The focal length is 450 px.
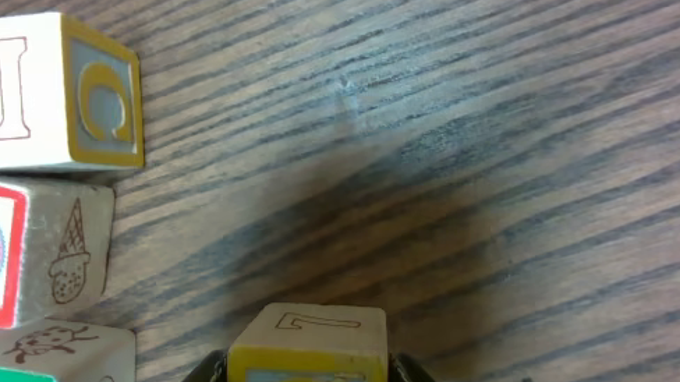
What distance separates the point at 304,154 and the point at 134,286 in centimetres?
5.7

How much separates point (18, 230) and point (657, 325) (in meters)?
0.14

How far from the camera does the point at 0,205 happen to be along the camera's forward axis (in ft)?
0.28

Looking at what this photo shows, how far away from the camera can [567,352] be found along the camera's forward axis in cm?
10.5

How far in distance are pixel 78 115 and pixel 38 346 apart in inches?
2.14

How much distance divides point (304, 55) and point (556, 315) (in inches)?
3.32

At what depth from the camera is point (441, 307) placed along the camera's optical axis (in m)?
0.11

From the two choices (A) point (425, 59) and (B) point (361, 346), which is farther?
(A) point (425, 59)

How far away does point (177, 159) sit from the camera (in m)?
0.11

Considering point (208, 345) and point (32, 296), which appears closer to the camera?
point (32, 296)

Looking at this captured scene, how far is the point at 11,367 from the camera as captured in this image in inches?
3.40

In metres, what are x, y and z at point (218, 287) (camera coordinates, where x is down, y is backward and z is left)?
(0.025, -0.112, 0.031)

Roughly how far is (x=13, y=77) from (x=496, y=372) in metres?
0.12

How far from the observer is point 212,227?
4.41 inches

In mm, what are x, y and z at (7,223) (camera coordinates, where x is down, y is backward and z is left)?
(6, -85, 67)

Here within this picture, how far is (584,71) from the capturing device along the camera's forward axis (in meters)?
0.10

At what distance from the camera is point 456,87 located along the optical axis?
0.11 meters

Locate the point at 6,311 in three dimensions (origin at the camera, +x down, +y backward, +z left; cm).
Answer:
(2.4, -8.5, 6.8)

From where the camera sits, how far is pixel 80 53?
0.295 ft

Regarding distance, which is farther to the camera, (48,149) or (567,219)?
(567,219)
